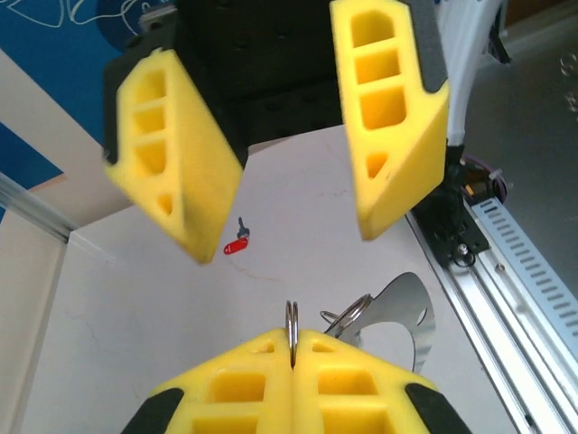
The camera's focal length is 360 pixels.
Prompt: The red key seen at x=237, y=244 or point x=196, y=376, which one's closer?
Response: point x=196, y=376

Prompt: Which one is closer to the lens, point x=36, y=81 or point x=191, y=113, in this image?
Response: point x=191, y=113

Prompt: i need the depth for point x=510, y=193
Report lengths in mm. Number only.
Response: 514

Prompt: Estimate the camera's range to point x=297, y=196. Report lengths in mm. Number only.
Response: 652

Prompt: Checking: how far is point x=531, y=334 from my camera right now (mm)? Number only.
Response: 408

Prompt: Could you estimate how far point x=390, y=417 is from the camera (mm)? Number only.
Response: 58

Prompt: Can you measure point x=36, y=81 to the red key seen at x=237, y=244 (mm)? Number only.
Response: 442

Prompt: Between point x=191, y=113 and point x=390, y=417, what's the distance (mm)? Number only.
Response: 98

